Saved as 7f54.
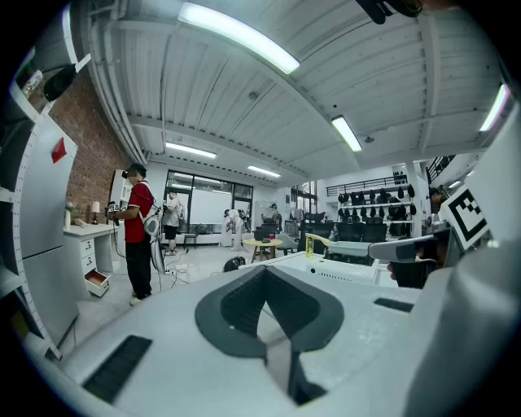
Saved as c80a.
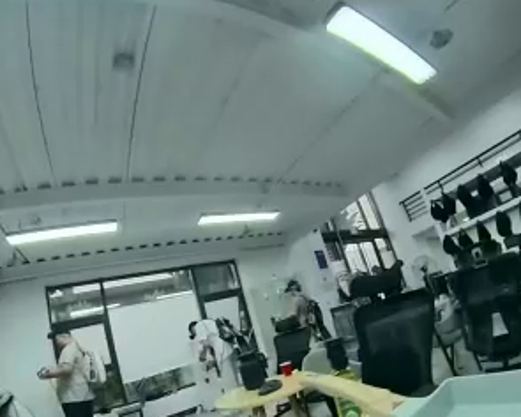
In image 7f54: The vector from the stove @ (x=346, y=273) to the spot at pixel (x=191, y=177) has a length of 15.2 ft.
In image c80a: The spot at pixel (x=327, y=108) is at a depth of 8.9 ft.
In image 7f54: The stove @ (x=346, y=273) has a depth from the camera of 1.1 ft.
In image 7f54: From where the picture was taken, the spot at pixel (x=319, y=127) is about 6.7 ft away.
